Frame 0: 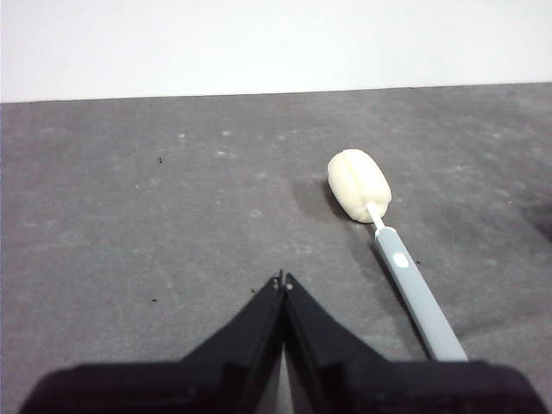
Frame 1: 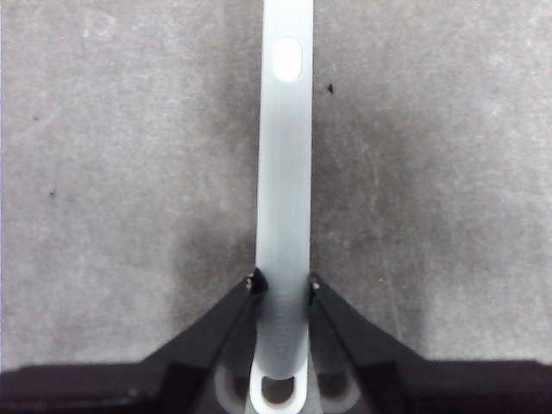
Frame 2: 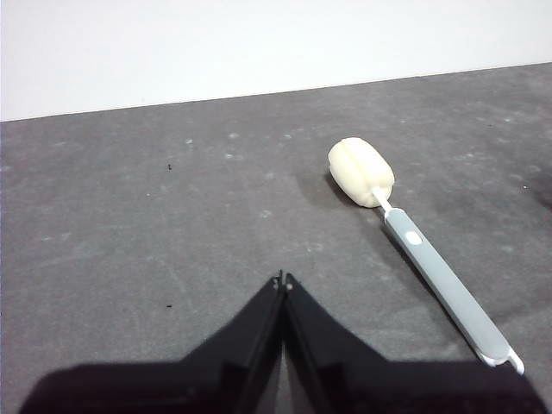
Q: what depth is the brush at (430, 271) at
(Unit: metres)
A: The brush at (430, 271) lies at roughly 0.294 meters from the camera.
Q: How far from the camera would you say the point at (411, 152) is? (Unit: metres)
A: The camera sees the point at (411, 152) at a depth of 0.519 meters.
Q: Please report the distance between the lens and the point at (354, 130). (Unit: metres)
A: The photo places the point at (354, 130) at a depth of 0.589 meters.
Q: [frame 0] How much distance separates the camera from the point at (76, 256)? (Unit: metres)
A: The distance between the lens and the point at (76, 256) is 0.330 meters.
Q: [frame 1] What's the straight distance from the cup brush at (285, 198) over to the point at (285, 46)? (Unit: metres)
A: The vector from the cup brush at (285, 198) to the point at (285, 46) has a length of 0.051 meters.
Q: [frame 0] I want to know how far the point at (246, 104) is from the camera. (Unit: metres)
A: The camera is separated from the point at (246, 104) by 0.701 meters.
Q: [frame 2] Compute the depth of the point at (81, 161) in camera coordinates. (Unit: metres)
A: The camera depth at the point at (81, 161) is 0.524 meters.
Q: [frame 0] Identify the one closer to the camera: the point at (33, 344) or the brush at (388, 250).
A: Looking at the point at (33, 344) and the brush at (388, 250), what sits nearer the lens is the point at (33, 344).
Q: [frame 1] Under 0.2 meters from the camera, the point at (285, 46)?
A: Yes.
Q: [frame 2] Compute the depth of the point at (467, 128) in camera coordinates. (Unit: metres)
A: The point at (467, 128) is at a depth of 0.577 meters.
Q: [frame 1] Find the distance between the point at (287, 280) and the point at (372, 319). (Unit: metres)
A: Going straight from the point at (287, 280) to the point at (372, 319) covers 0.042 meters.
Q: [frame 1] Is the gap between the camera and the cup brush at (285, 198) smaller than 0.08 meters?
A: No.
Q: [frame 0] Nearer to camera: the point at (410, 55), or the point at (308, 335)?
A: Of the two, the point at (410, 55) and the point at (308, 335), the one nearest the camera is the point at (308, 335).
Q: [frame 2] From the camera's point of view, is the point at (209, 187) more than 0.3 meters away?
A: Yes.
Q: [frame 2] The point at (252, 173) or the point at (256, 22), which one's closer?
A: Depth-wise, of the point at (256, 22) and the point at (252, 173), the nearer is the point at (252, 173).
